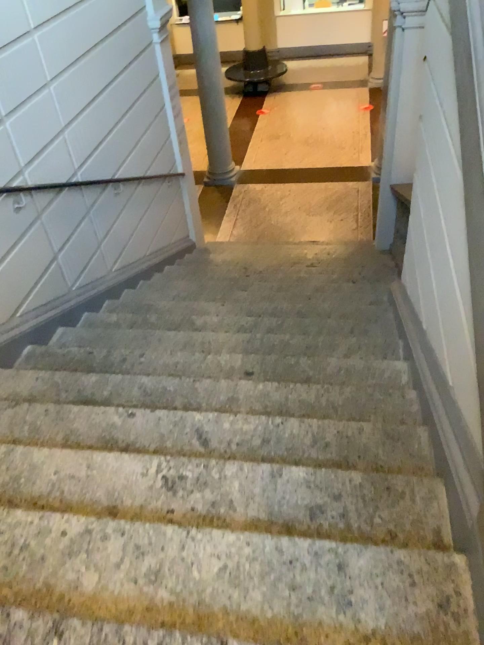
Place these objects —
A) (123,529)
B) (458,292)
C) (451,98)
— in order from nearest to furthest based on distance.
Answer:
(123,529)
(458,292)
(451,98)

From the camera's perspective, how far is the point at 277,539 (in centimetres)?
155

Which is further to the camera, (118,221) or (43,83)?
(118,221)

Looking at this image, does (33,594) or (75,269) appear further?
(75,269)

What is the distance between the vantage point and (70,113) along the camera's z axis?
3686 millimetres

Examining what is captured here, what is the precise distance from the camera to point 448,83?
2.11 m

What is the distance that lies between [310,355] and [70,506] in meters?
1.61

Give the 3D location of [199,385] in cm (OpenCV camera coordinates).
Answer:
(-21, 35, 268)

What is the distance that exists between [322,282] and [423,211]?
1913 millimetres

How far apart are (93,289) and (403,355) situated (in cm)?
239

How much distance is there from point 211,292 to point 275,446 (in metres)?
2.48

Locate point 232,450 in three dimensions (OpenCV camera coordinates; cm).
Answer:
(-3, 53, 208)

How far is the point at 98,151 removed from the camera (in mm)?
4141

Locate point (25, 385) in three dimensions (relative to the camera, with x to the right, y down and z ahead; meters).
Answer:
(-1.09, 0.35, 2.71)

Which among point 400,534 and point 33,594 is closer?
point 33,594

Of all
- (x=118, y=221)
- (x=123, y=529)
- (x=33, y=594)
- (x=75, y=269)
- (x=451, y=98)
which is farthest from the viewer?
(x=118, y=221)

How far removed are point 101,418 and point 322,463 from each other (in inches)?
40.0

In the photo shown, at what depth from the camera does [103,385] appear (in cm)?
271

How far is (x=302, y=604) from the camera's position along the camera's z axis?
1366 mm

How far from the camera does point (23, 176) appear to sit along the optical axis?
10.4ft

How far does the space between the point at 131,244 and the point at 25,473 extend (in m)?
3.13

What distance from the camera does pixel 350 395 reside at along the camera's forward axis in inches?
99.8

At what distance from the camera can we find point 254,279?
15.8 ft
